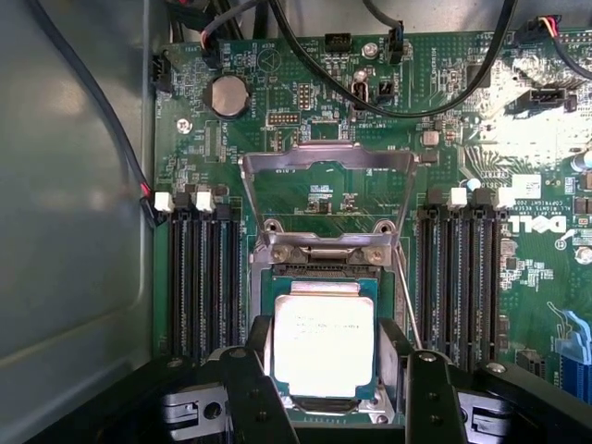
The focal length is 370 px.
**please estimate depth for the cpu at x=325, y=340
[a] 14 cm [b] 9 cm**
a

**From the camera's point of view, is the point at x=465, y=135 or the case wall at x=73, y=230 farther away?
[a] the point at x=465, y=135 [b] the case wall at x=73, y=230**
a

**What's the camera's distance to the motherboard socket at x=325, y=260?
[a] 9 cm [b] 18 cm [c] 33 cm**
b

